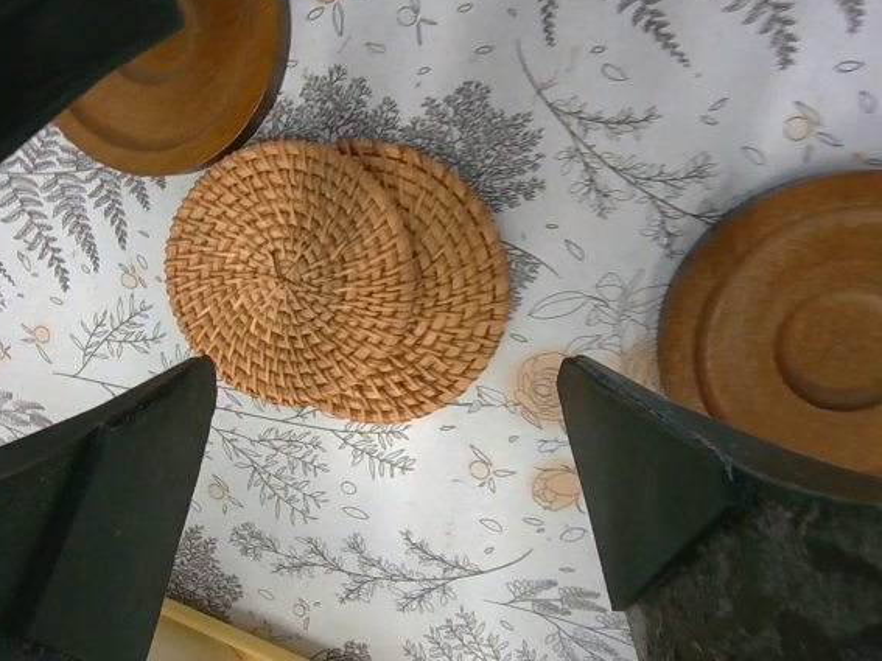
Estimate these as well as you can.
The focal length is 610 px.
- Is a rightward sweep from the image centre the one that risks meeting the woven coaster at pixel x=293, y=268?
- no
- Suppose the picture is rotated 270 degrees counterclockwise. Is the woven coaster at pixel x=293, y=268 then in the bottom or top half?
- top
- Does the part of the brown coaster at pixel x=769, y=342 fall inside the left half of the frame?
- no
